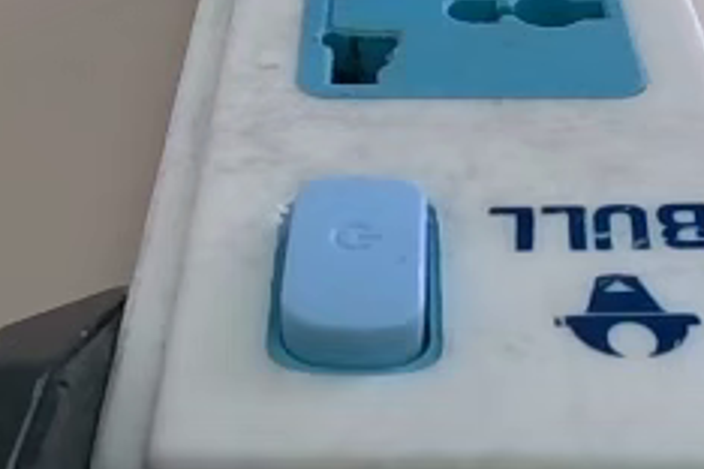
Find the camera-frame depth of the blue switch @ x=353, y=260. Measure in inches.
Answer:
3.4 in
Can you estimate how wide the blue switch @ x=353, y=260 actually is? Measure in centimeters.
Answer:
1.1 cm
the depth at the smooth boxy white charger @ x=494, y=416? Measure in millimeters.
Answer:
79 mm
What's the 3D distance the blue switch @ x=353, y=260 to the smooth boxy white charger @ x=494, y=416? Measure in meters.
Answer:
0.015 m
